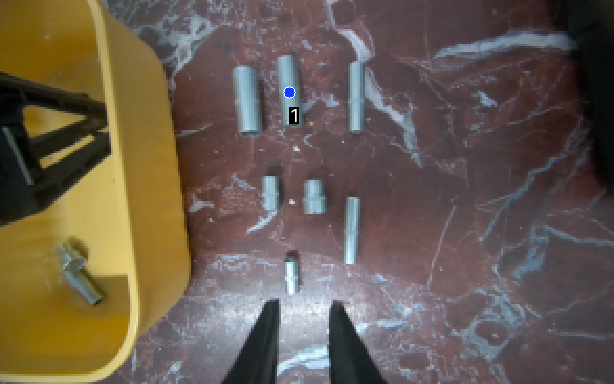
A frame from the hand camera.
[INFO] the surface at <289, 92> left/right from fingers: 11mm left
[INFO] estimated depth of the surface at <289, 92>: 161mm
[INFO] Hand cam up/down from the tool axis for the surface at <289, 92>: up
